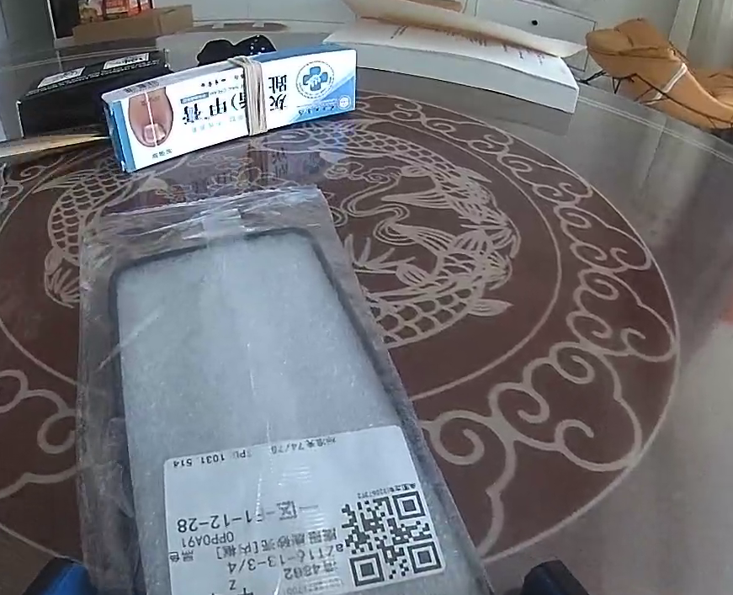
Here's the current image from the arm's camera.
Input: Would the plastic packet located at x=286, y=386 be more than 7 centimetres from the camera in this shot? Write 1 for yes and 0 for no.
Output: 1
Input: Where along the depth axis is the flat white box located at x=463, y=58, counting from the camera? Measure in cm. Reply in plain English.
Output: The range from the camera to the flat white box located at x=463, y=58 is 38.2 centimetres.
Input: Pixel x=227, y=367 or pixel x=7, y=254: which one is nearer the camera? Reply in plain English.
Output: Out of pixel x=227, y=367 and pixel x=7, y=254, closest to the camera is pixel x=227, y=367.
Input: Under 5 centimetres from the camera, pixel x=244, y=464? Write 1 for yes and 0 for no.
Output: 0
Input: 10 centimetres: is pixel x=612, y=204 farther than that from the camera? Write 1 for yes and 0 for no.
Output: 1
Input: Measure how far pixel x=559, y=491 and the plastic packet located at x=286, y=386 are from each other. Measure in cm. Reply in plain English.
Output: In the real scene, pixel x=559, y=491 and the plastic packet located at x=286, y=386 are separated by 8.0 centimetres, point to point.
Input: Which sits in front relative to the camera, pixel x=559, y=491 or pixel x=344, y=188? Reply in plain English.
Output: The nearer to the camera, of pixel x=559, y=491 and pixel x=344, y=188, is pixel x=559, y=491.
